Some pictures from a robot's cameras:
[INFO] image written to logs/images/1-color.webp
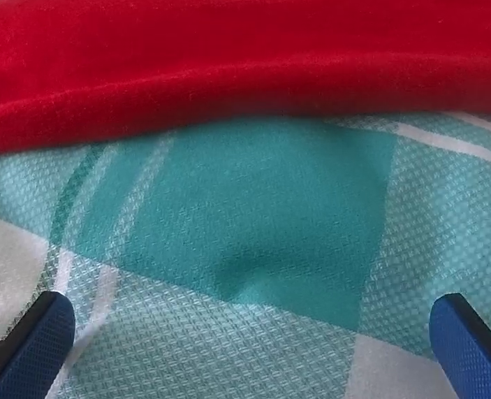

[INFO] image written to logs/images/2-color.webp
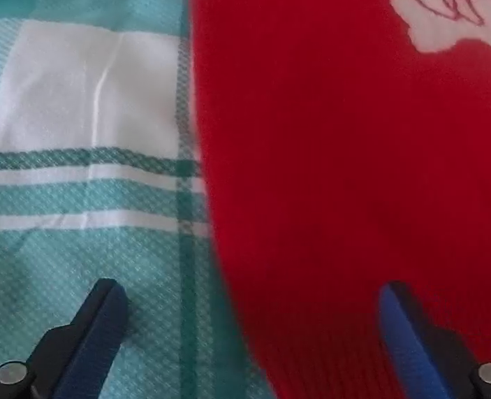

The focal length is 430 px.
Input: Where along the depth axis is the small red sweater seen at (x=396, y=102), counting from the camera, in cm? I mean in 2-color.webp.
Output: 18.2cm.
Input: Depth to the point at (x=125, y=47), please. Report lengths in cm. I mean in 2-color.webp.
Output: 17.2cm.
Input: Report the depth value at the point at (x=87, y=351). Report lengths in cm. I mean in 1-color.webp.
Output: 10.2cm.
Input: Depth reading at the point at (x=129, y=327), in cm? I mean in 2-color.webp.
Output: 12.0cm.
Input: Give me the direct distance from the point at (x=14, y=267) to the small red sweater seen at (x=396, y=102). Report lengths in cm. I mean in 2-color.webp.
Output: 16.6cm.
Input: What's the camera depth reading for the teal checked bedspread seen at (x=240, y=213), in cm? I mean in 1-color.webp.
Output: 12.0cm.
